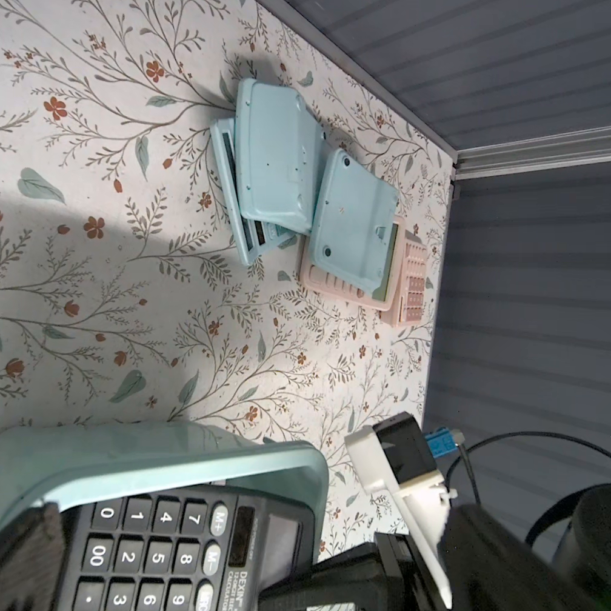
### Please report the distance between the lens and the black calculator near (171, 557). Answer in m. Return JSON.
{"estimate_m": 0.233}

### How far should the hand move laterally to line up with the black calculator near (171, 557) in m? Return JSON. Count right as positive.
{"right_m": -0.042}

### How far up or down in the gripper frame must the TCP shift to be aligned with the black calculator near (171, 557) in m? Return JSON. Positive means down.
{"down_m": 0.142}

